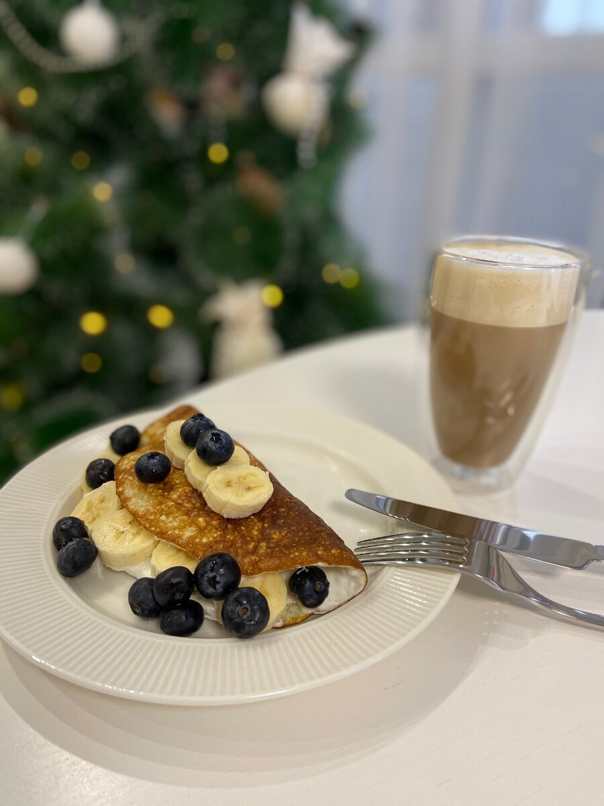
How far should the jaws open to grab the glass mug? 0.074 m
How far would I have to move to get from the folded pancake at 241,536 to the dessert on plate at 205,531 in a straight line? 0.016 m
Roughly how far is the banana slice at 237,490 from the glass mug at 496,352 in the actual scene? 0.164 m
I'd like the real length of the glass mug, please. 0.140 m
